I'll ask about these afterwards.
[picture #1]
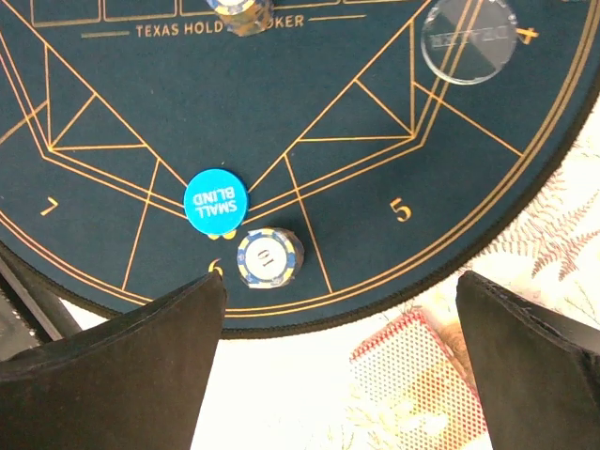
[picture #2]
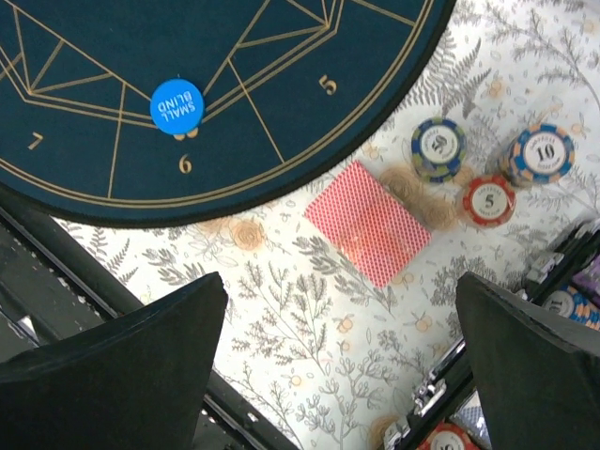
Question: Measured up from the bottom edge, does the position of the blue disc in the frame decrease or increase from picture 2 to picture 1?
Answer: decrease

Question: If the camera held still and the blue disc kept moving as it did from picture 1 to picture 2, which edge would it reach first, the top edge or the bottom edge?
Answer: the top edge

